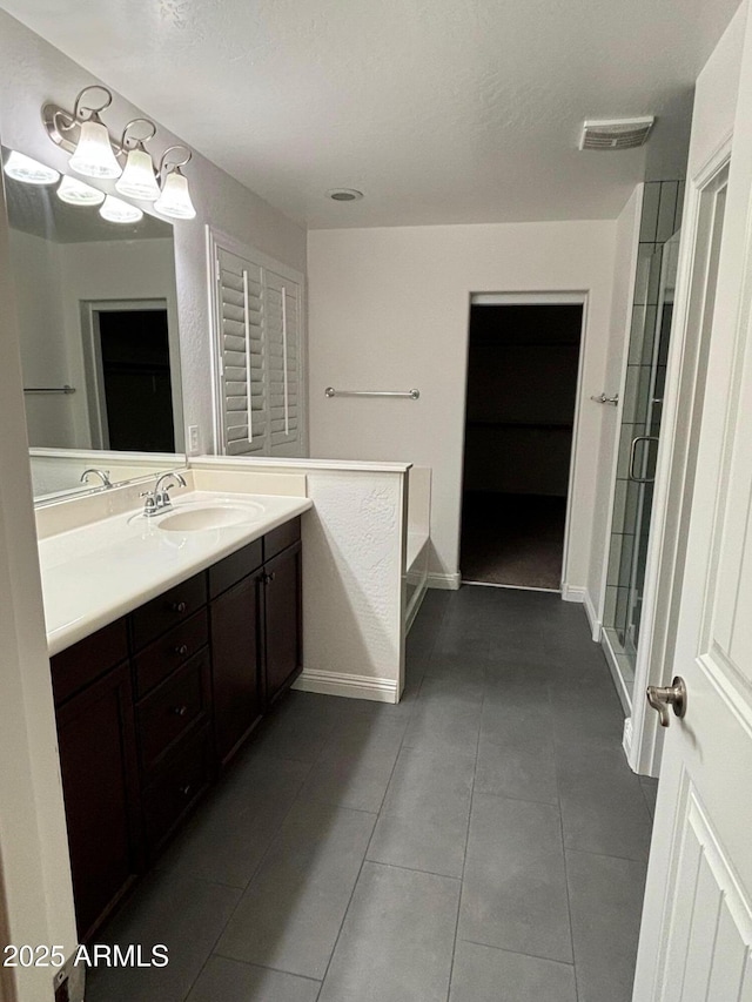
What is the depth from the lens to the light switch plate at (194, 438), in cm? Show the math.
Opposite edges: (193, 425), (194, 456)
Real size across the view ≈ 13.8 cm
Apparent size = sqrt((194 - 193)^2 + (456 - 425)^2) = 31 px
Focal length ≈ 560 px
Distance = focal length * real size / apparent size = 560 * 13.8 / 31 = 249.3 cm
